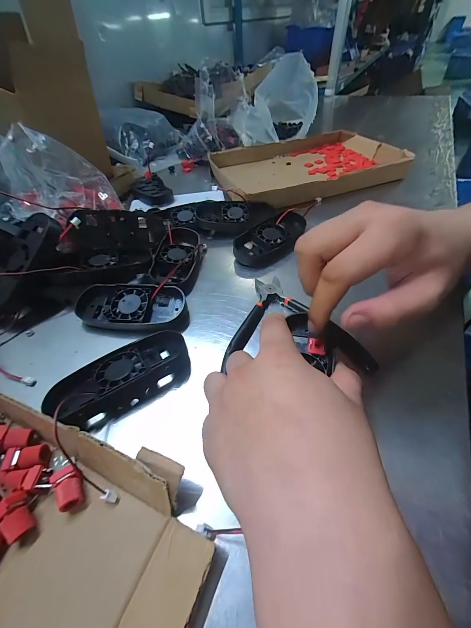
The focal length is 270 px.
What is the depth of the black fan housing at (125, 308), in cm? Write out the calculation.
Edges: (74, 308), (188, 308)
Real size ≈ 12.0 cm
Size in pixels = 188 - 74 = 114 px
Distance = focal length × real size / size in pixels = 270 × 12.0 / 114 = 28.4 cm
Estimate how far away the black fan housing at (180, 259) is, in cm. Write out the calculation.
Edges: (189, 228), (169, 284)
Real size ≈ 7.5 cm
Size in pixels = √((189 - 169)² + (284 - 228)²) = 59 px
Distance = focal length × real size / size in pixels = 270 × 7.5 / 59 = 34.3 cm
